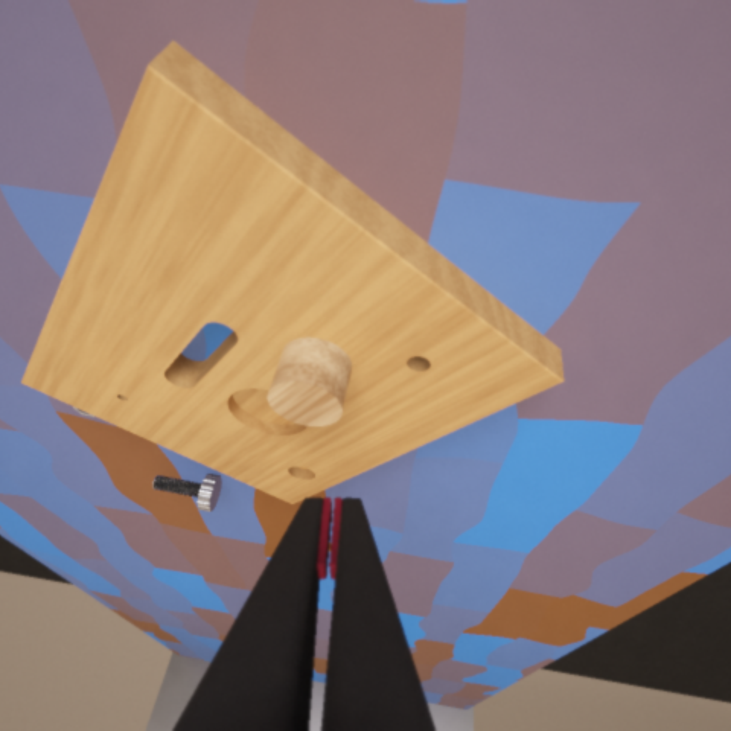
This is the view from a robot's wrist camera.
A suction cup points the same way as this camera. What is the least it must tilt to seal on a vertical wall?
38°
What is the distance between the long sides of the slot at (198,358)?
1.1 cm
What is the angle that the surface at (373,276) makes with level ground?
0°
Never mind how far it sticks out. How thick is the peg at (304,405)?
2.3 cm
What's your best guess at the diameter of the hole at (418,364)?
0.7 cm
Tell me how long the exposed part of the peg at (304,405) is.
1.7 cm
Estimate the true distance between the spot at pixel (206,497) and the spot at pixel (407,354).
16.0 cm
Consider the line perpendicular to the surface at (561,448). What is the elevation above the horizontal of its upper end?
90°
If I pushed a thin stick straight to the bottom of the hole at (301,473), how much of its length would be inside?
0.5 cm
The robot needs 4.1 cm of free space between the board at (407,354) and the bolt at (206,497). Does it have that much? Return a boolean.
false
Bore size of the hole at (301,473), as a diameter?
1.2 cm
